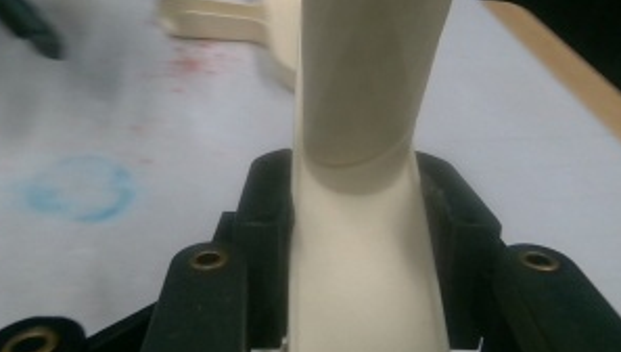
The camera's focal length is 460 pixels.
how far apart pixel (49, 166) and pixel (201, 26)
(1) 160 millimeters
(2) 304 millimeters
1
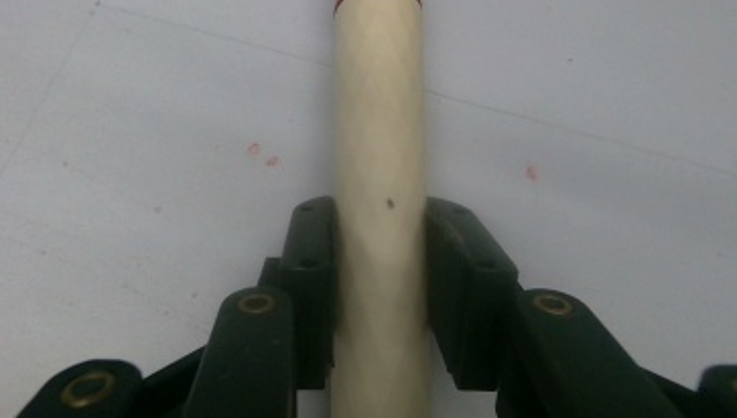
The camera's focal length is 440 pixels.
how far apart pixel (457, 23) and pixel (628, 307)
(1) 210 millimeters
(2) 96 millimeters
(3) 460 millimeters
2
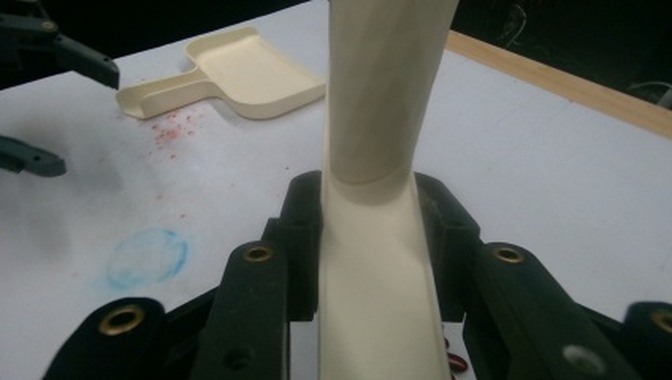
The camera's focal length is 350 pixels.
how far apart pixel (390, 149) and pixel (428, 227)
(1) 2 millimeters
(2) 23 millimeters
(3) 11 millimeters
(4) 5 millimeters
2
